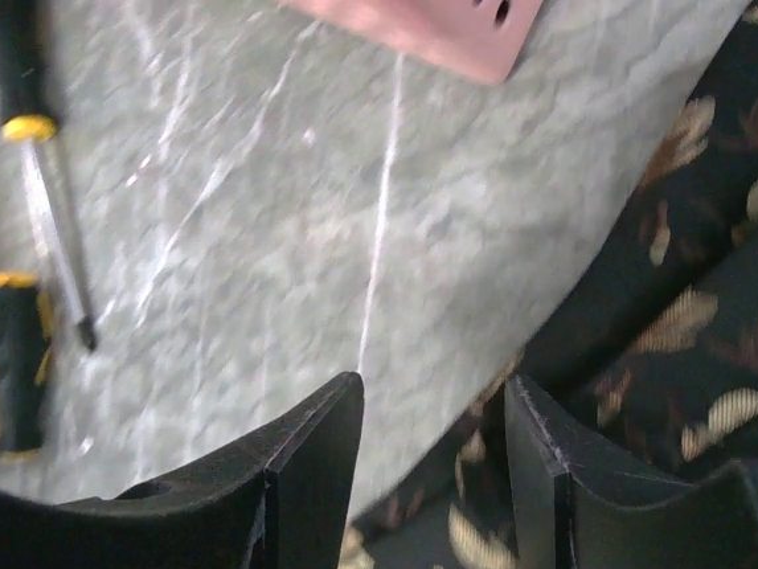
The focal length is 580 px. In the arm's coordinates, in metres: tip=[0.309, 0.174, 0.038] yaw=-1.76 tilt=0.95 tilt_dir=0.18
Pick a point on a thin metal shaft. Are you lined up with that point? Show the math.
Thin metal shaft: at (41, 197)
Where the gripper would land, going straight down: (479, 375)
Offset right in the image ~ -0.213 m
Offset up in the image ~ 0.071 m
Image right, in the arm's axes = (cos(yaw), sin(yaw)) = (cos(-1.76), sin(-1.76)) = (-0.188, -0.982)
Image up, in the arm's axes = (-sin(yaw), cos(yaw)) = (0.982, -0.188)
Move = offset right * image right + offset up * image up = -0.213 * (-0.188, -0.982) + 0.071 * (0.982, -0.188) = (0.110, 0.196) m
Target = tip + move = (0.309, 0.174) + (0.110, 0.196) = (0.419, 0.370) m
Length of the move = sqrt(0.110**2 + 0.196**2) = 0.225 m
Lined up (within 0.02 m)? 0.225 >= 0.02, so no
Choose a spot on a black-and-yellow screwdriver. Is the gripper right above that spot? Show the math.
Black-and-yellow screwdriver: at (1, 40)
Where the gripper would land, going straight down: (479, 375)
Offset right in the image ~ -0.210 m
Offset up in the image ~ 0.135 m
Image right, in the arm's axes = (cos(yaw), sin(yaw)) = (cos(-1.76), sin(-1.76)) = (-0.188, -0.982)
Image up, in the arm's axes = (-sin(yaw), cos(yaw)) = (0.982, -0.188)
Move = offset right * image right + offset up * image up = -0.210 * (-0.188, -0.982) + 0.135 * (0.982, -0.188) = (0.172, 0.181) m
Target = tip + move = (0.309, 0.174) + (0.172, 0.181) = (0.481, 0.355) m
Length of the move = sqrt(0.172**2 + 0.181**2) = 0.250 m
Lined up (within 0.02 m)? 0.250 >= 0.02, so no
